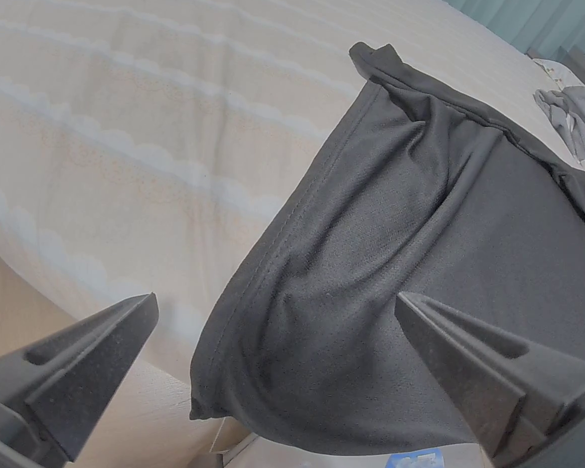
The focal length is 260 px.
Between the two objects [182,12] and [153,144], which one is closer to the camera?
[153,144]

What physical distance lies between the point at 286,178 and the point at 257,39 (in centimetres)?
17.1

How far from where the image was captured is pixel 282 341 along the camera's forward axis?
0.412 ft

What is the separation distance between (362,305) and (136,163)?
15.2 centimetres

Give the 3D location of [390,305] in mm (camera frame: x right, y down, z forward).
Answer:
(54, 41, 142)

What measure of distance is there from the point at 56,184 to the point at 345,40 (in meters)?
0.332

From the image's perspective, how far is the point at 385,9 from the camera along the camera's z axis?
377 mm

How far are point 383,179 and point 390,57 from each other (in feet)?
0.533

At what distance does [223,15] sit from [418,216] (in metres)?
0.288

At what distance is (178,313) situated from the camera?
121 mm

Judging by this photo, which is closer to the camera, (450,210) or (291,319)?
(291,319)

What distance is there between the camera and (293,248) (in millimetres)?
141

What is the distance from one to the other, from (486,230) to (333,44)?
0.251 meters

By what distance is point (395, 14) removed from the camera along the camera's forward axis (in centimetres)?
38.2

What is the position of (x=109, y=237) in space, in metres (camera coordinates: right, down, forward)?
(-0.095, 0.006, 0.119)

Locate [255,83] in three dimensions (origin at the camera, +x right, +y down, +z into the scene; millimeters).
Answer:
(-30, -122, 186)

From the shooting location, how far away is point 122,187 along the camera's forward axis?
12.8cm

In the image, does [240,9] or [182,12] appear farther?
[240,9]

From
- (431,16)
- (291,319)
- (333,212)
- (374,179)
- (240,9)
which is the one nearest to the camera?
(291,319)

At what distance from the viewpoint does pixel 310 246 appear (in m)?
0.143

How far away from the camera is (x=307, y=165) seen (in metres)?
0.168

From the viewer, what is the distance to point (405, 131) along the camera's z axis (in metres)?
0.193

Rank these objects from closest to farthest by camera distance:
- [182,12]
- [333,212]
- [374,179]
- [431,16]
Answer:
[333,212]
[374,179]
[182,12]
[431,16]
